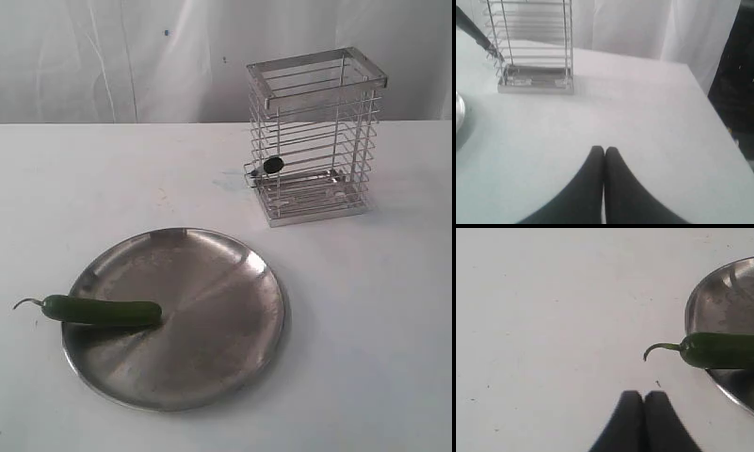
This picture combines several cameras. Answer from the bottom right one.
the pepper at x=752, y=349 depth value	0.315 metres
true distance the pepper at x=752, y=349 to point x=519, y=412	0.184 metres
point x=566, y=325 distance from viewpoint	0.392 metres
proximity winner point x=660, y=307 vs point x=536, y=380	Point x=536, y=380
estimated depth of point x=699, y=350	0.306 metres
point x=519, y=412 depth value	0.317 metres
point x=658, y=350 compared to point x=690, y=293, nearer	Point x=658, y=350
